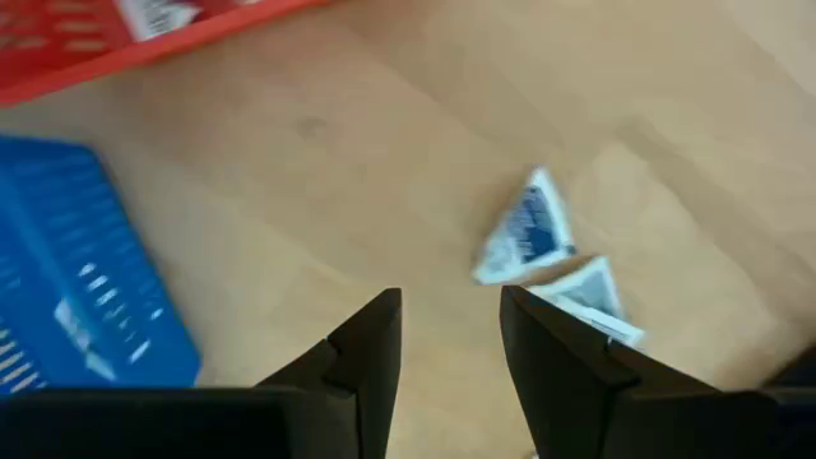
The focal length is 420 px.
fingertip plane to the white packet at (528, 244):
8.4 centimetres
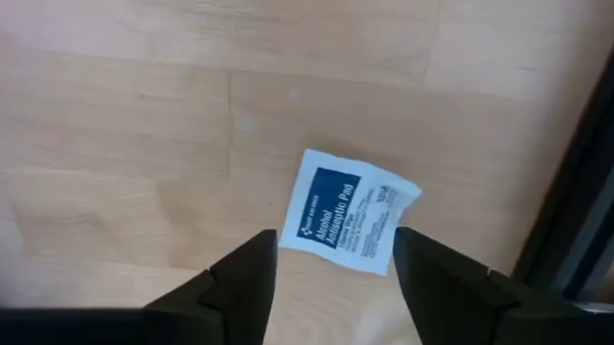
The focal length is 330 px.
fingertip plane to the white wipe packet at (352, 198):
3.6 centimetres
